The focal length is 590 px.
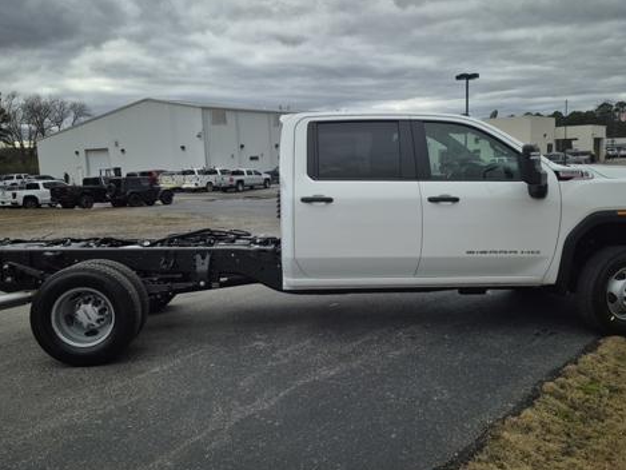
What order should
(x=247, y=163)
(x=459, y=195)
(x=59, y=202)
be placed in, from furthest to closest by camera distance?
(x=247, y=163)
(x=59, y=202)
(x=459, y=195)

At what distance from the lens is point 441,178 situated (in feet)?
16.7

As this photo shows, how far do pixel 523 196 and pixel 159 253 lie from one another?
3313 mm

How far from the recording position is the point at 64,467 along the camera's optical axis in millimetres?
3414

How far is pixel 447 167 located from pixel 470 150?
0.90 feet

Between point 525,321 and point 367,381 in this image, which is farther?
point 525,321

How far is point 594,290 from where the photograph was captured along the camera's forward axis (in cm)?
514

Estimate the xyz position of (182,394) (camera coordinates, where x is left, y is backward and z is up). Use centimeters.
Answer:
(95, -435, -116)

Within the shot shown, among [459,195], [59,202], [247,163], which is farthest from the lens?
[247,163]

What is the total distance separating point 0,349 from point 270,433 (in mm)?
3289

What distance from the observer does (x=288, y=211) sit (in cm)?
509

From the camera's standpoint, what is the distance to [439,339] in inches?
210

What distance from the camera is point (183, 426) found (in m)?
3.84

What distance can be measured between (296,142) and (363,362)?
6.52ft

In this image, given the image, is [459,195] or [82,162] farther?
[82,162]

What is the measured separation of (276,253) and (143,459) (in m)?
2.31

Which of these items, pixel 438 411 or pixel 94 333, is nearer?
pixel 438 411

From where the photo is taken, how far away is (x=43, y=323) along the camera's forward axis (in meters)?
4.94

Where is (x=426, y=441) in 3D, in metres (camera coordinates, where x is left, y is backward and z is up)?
(-0.67, -3.45, -1.21)

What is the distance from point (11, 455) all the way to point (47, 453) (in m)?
0.20

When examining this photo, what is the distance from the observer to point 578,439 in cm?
338

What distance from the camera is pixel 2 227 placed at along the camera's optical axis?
21.5m

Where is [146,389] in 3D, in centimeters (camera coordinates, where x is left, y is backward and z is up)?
(125, -449, -115)
